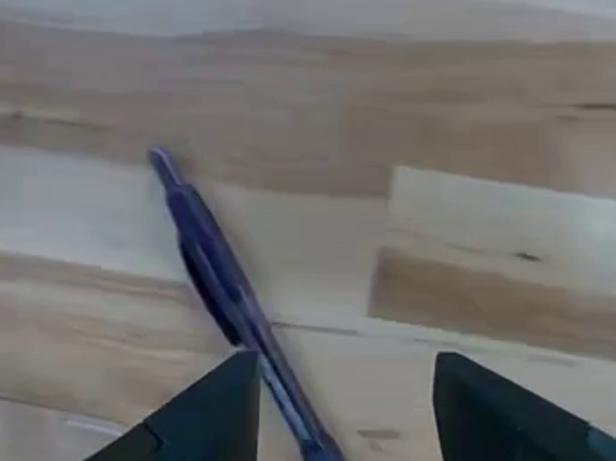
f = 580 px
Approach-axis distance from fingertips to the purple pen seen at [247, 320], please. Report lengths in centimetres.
Roughly 6.3 cm.
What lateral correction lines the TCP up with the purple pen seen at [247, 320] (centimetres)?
2.7 cm left.
